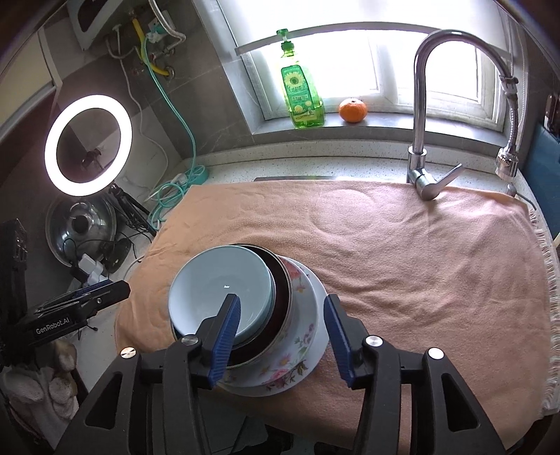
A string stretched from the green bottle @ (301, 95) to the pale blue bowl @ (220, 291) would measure 18.8 inches.
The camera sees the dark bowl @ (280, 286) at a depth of 8.0 inches.
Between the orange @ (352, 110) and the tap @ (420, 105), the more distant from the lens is the orange.
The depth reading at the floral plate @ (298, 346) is 8.4 inches.
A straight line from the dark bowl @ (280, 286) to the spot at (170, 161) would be 29.6 inches long.
